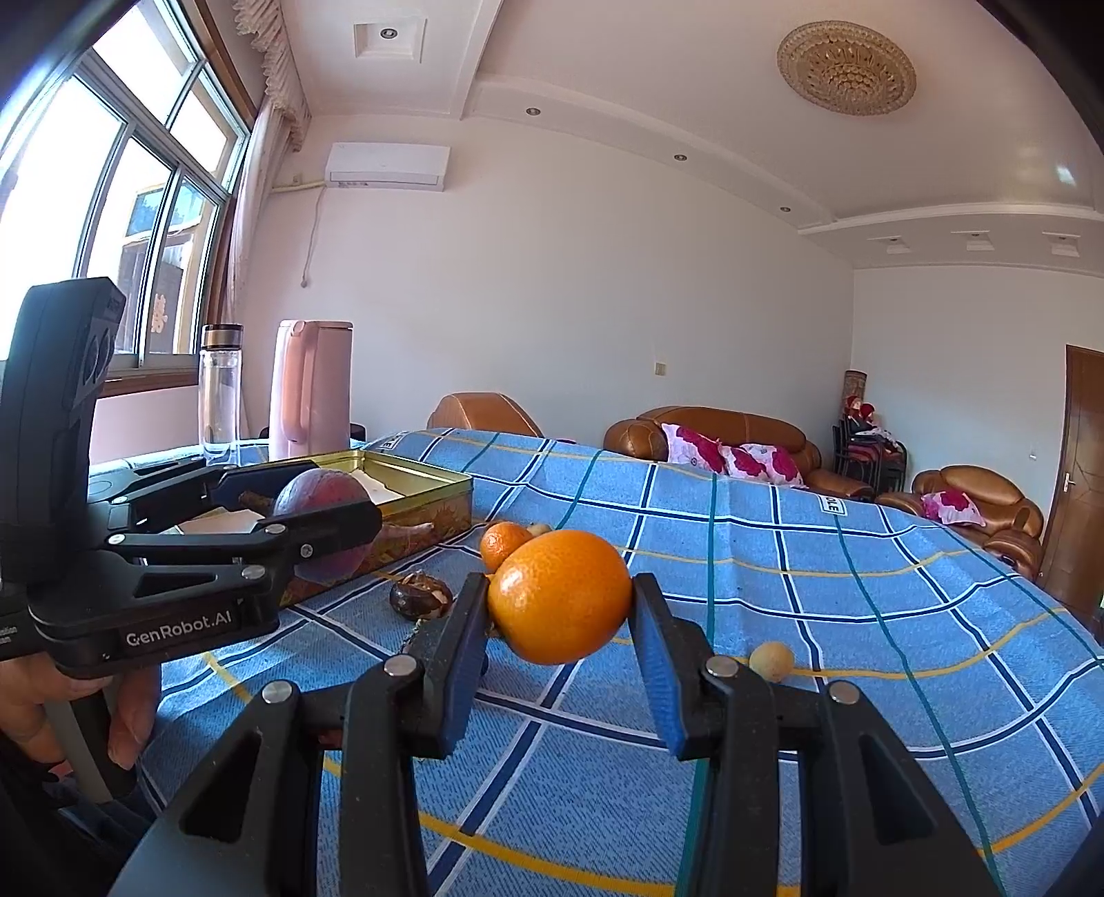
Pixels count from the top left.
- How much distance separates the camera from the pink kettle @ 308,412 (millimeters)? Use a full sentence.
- The distance from the camera to the pink kettle @ 308,412 is 516 mm.
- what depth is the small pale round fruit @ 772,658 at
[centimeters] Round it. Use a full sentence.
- Relative to the camera, the small pale round fruit @ 772,658 sits at a depth of 20 cm.
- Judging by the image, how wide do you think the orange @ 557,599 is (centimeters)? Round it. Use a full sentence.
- The span of the orange @ 557,599 from edge to edge is 4 cm.
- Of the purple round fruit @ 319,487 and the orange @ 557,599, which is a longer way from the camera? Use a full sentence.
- Looking at the purple round fruit @ 319,487 and the orange @ 557,599, the one further back is the purple round fruit.
